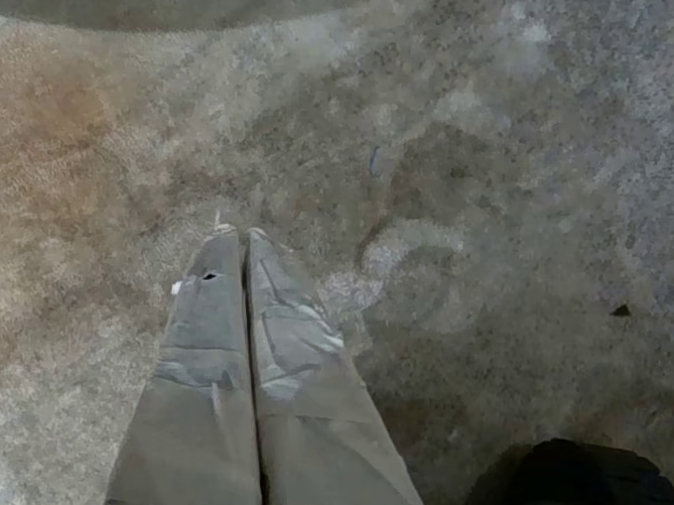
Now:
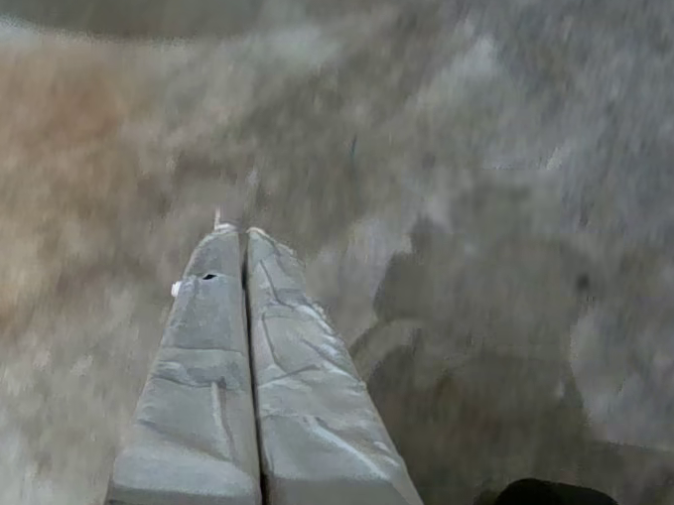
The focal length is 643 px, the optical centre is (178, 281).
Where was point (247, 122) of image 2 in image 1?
[252, 128]
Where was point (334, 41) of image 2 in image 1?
[356, 29]
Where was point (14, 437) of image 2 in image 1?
[1, 467]
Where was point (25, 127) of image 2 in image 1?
[0, 135]
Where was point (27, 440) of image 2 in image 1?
[14, 470]
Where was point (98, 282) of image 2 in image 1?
[86, 309]
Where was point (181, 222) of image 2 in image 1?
[176, 241]
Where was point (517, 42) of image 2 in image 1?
[574, 29]
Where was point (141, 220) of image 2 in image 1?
[132, 241]
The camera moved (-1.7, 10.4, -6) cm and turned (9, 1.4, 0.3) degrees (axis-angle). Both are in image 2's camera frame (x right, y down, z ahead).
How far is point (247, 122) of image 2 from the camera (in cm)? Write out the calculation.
Match in image 1: (252, 128)
Lens distortion: small
Corrected for the turn = (252, 128) rotated by (-9, -1.4, -0.3) degrees = (234, 232)
Parallax in y = 232 − 122 = 110 px
Pixels from centre = 232 − 281 = -49 px
Depth = (focal length × move down − pixels from centre × move ahead) / parallax = (643 × 10.4 − (-49) × (-6)) / 110 = (6687.2 − 294) / 110 = 6393.2 / 110 = 58.1 cm
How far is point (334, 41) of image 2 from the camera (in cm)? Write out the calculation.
Match in image 1: (356, 29)
Lens distortion: small
Corrected for the turn = (356, 29) rotated by (-9, -1.4, -0.3) degrees = (330, 140)
Parallax in y = 140 − 41 = 99 px
Pixels from centre = 140 − 281 = -141 px
Depth = (focal length × move down − pixels from centre × move ahead) / parallax = (643 × 10.4 − (-141) × (-6)) / 99 = (6687.2 − 846) / 99 = 5841.2 / 99 = 59.0 cm
